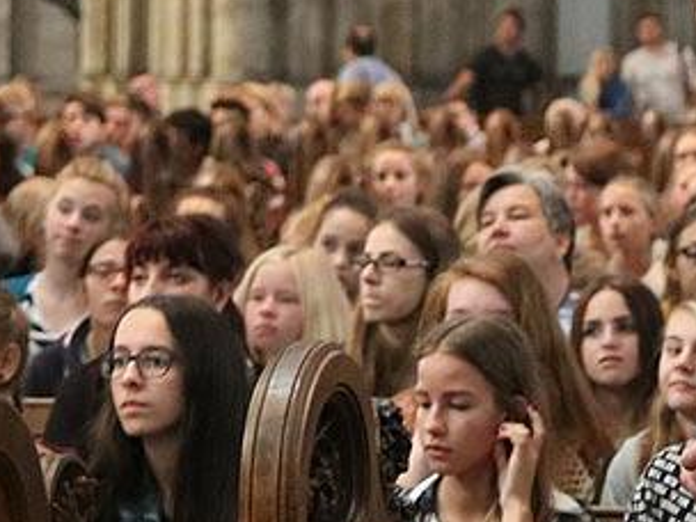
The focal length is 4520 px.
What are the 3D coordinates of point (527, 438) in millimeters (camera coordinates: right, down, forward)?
(343, 340, 8719)

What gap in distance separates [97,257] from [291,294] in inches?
48.5

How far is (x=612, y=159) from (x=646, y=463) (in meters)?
9.20

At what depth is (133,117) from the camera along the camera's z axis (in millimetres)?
24062

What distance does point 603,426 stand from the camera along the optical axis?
1063 cm

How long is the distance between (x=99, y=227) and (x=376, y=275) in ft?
4.84

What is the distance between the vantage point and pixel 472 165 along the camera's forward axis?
61.7ft

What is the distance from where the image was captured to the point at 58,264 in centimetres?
1366

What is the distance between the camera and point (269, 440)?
25.2 ft

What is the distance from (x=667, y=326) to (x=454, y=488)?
2238 millimetres

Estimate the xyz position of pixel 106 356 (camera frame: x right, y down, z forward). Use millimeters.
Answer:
(-540, 213, 10130)

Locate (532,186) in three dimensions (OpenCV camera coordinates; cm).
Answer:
(55, -22, 1373)

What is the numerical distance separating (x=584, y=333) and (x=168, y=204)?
308 inches

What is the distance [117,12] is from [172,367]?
31893 mm

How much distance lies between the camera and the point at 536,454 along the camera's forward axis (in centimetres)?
874

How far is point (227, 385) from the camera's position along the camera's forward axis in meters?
9.56

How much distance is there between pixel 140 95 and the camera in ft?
102

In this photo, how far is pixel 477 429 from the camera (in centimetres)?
883
